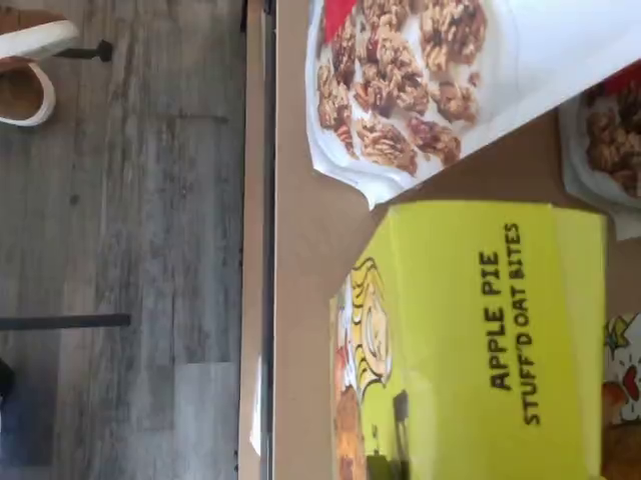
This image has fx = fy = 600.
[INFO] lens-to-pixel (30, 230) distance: 37.9 inches
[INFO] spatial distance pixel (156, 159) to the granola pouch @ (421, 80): 35.0 inches
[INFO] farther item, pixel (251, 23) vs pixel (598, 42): pixel (251, 23)
